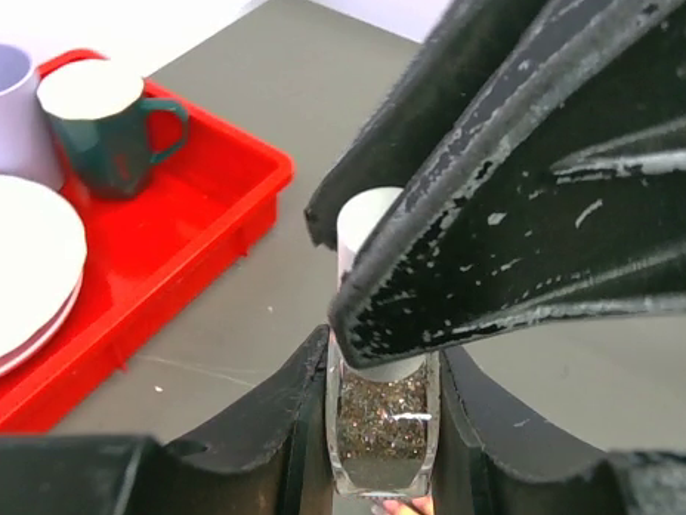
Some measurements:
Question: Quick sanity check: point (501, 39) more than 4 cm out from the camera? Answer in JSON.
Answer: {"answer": true}

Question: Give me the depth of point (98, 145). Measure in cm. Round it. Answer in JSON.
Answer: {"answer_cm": 51}

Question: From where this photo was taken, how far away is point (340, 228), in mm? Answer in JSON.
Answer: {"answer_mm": 84}

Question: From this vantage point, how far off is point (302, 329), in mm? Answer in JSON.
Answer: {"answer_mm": 506}

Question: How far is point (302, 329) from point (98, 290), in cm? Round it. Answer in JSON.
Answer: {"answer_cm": 18}

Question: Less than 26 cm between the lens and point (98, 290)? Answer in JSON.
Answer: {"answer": false}

